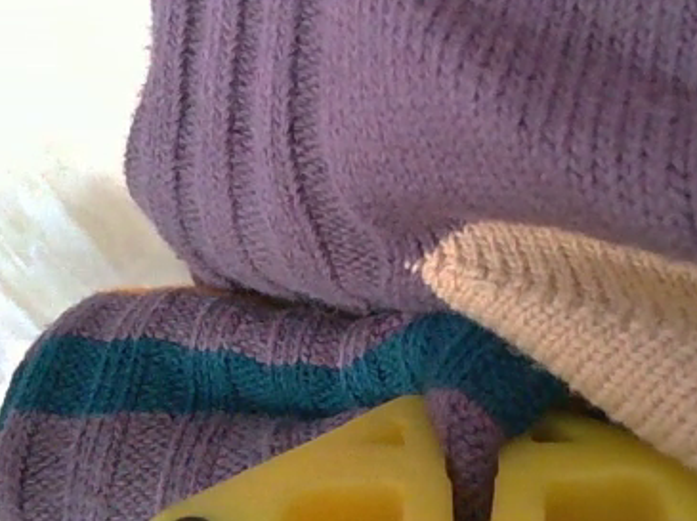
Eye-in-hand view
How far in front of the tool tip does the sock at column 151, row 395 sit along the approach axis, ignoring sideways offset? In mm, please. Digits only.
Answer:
9
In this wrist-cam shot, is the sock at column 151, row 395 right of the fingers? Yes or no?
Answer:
No
